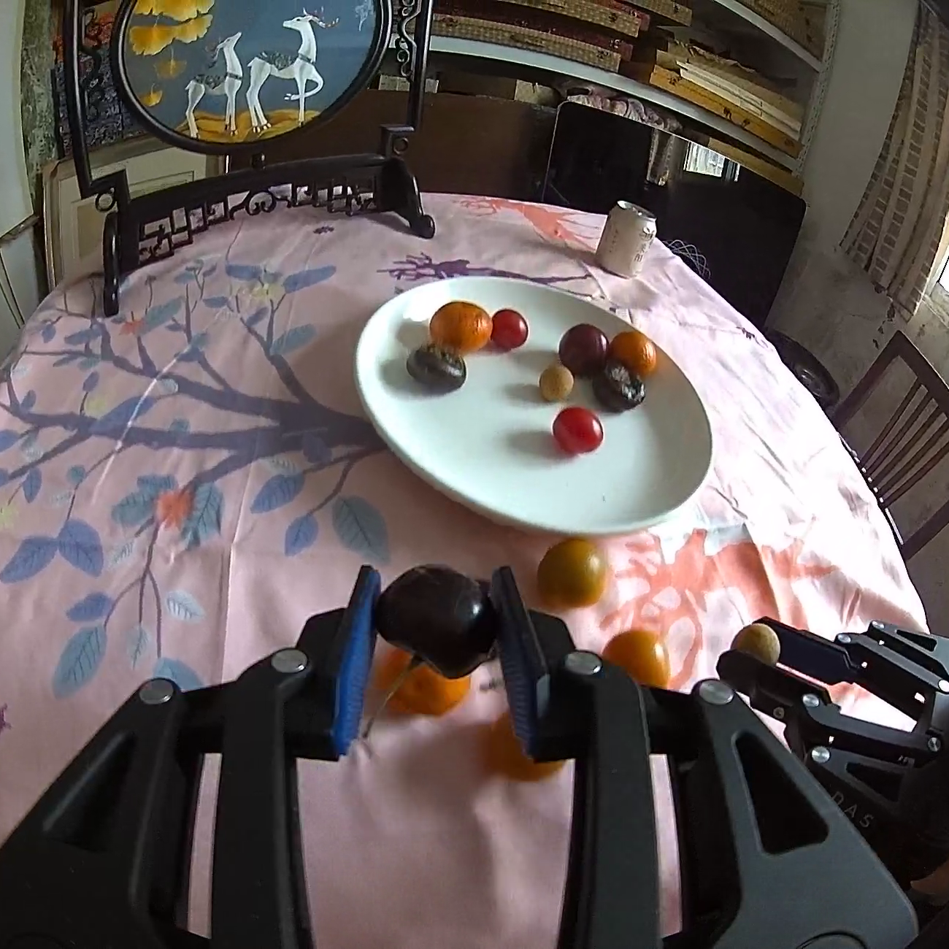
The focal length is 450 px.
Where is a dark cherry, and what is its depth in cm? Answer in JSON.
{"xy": [439, 614], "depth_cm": 10.4}
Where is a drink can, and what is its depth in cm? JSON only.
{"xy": [630, 228], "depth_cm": 45.7}
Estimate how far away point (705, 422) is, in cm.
28.5
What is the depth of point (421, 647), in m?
0.103
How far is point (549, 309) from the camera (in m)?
0.374
